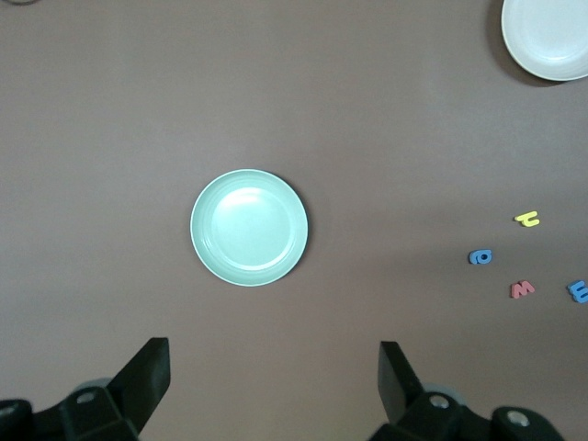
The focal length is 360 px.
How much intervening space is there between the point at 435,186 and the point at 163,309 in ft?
1.74

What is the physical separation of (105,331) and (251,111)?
0.49 m

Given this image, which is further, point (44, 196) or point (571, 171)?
point (44, 196)

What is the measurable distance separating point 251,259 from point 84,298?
32.6cm

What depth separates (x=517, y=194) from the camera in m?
0.60

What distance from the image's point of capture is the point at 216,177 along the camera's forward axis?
24.47 inches

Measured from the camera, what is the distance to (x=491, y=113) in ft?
1.93

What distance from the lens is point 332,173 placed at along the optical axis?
2.003 feet

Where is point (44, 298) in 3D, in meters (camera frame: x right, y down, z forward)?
(-0.472, 0.138, 0.660)

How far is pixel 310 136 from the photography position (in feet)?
1.99

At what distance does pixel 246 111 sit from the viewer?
60.6cm

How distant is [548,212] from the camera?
1.973ft

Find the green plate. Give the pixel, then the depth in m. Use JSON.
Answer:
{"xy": [249, 227], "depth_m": 0.622}

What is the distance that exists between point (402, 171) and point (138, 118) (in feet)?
1.53

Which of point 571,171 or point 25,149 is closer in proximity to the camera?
point 571,171

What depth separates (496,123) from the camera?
0.59 m

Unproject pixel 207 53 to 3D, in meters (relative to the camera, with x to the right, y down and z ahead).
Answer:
(-0.152, -0.289, 0.599)
